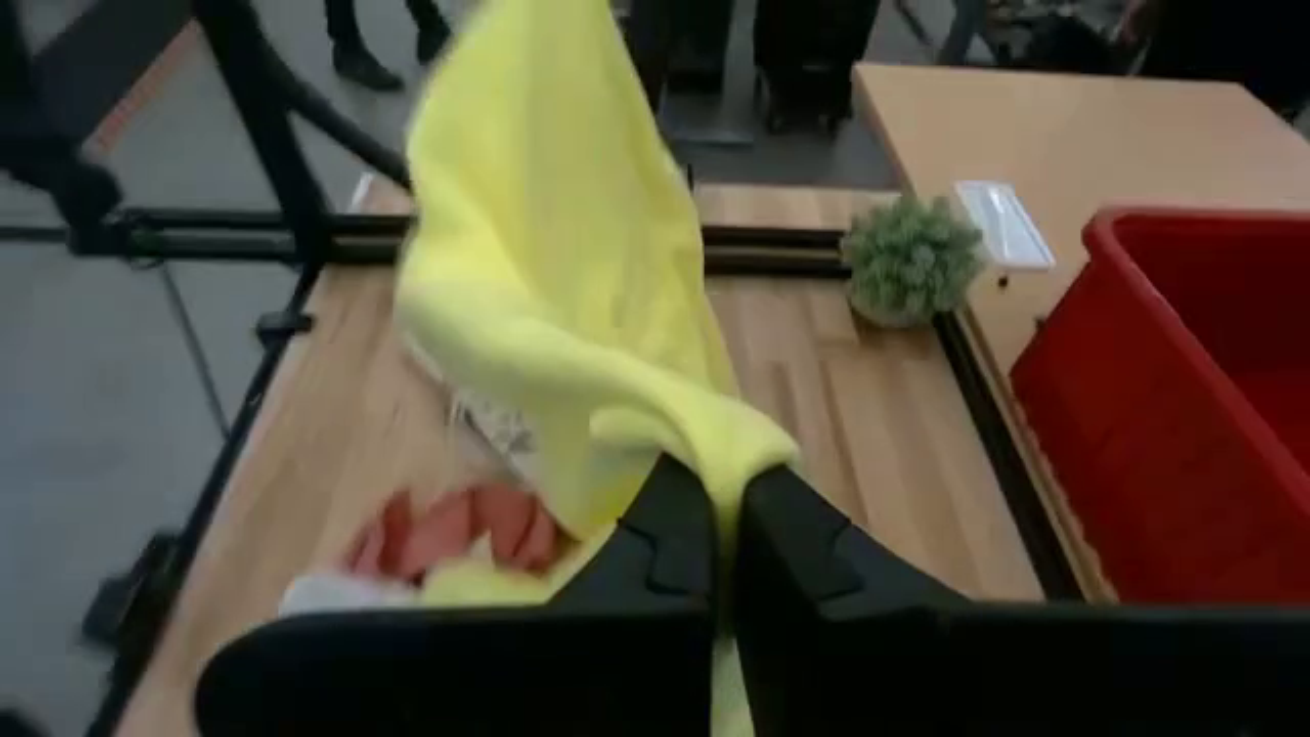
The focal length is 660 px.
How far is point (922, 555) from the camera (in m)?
0.59
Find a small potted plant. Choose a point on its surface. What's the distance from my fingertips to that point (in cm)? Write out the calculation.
Where the fingertips would meet: at (716, 480), depth ~ 10.9 cm
Small potted plant: at (911, 258), depth ~ 67.2 cm
Forward = object depth - fingertip depth = 67.2 - 10.9 = 56.3 cm
Right of the fingertips ~ 25.3 cm
Down from the fingertips ~ -12.9 cm
Straight-line distance = sqrt(forward**2 + right**2 + down**2) = sqrt(56.3**2 + 25.3**2 + (-12.9)**2) = 63.1 cm
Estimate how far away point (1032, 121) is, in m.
1.08
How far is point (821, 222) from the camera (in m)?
0.89
